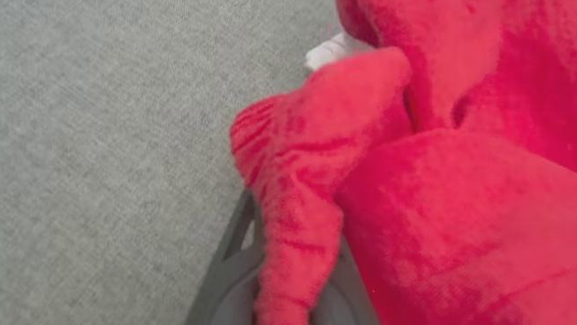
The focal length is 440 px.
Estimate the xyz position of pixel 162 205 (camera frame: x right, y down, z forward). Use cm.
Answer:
(-3.8, 1.3, 13.1)

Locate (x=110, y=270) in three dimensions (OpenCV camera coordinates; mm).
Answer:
(-50, 30, 119)

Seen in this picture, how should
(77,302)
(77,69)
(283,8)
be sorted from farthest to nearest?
(283,8), (77,69), (77,302)

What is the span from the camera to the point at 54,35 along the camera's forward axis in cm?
15.2

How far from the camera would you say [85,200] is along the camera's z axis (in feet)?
0.415

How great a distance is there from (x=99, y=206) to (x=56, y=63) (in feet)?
0.187

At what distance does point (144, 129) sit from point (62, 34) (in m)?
0.051

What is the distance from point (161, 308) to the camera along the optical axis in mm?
117

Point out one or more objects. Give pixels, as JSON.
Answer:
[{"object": "garment", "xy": [505, 105]}]

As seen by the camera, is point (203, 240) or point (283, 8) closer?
point (203, 240)

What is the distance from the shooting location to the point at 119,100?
14.4cm

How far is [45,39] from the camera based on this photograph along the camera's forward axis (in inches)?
5.91

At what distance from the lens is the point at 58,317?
0.112 metres

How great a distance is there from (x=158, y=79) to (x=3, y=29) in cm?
5.8

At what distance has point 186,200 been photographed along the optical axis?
0.435 feet

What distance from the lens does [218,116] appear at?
15.0cm
